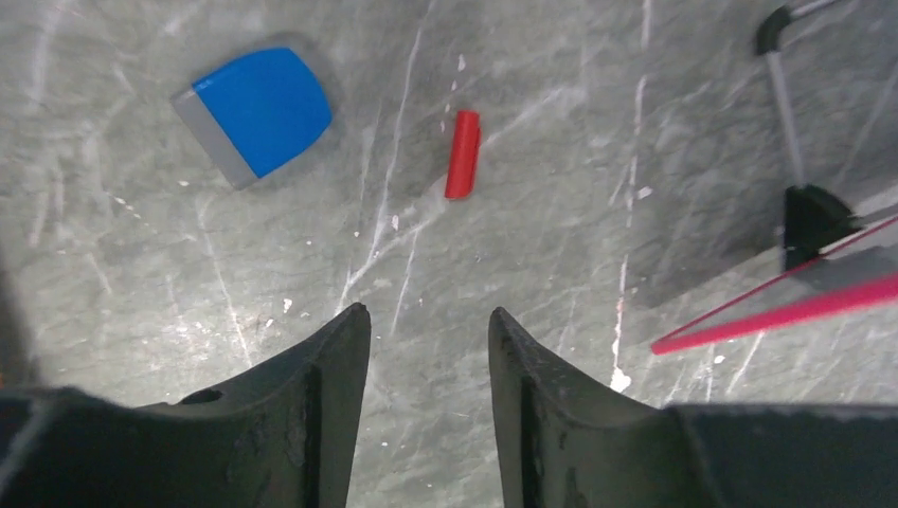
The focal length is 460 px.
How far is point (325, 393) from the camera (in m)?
0.091
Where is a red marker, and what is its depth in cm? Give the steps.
Location: (466, 142)
Edges: (458, 197), (471, 111)
Apparent size = √((471 − 458)² + (197 − 111)²) = 87 px
Actual size ≈ 4.1 cm
Distance from the camera = focal length × actual size ÷ apparent size = 460 × 4.1 ÷ 87 = 21.7 cm
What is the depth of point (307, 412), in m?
0.081
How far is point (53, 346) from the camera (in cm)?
20.4
